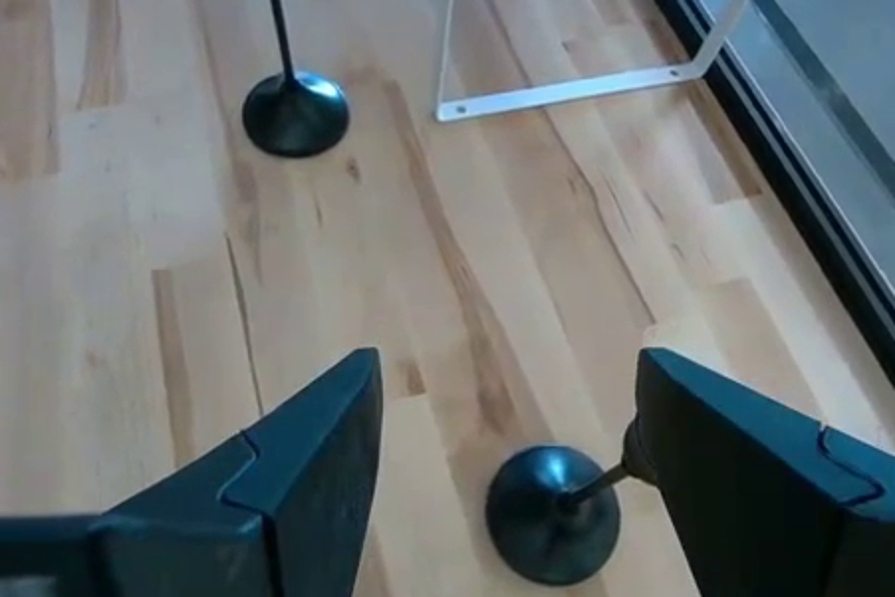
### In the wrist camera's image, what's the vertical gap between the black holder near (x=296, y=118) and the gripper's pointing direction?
Up: 0.004 meters

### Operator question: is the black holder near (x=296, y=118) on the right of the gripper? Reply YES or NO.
NO

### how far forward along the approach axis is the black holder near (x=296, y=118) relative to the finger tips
0.323 meters

